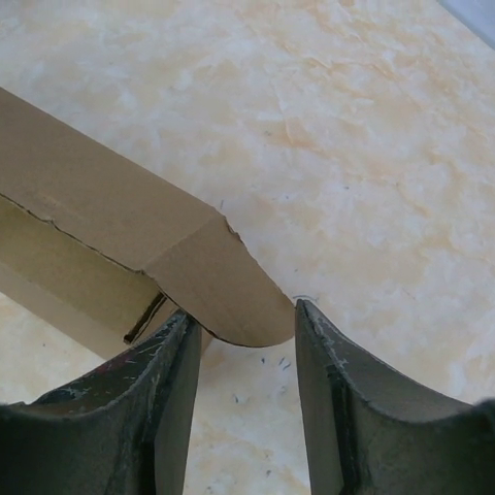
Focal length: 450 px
lateral move to align with the cardboard seen at (69, 227) (inches; use signs: + is right): -2.0
the cardboard seen at (69, 227) z-depth (inches): 5.1
